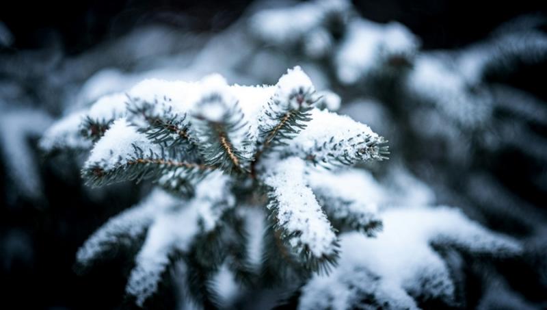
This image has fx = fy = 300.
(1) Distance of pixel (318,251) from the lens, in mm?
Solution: 171 millimeters.
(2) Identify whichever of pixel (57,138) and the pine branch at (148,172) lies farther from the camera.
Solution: Pixel (57,138).
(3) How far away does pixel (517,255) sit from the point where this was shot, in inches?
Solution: 11.1 inches.
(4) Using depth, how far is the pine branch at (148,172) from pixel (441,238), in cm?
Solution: 28.1 centimeters.
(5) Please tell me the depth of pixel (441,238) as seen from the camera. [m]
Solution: 0.301 meters.
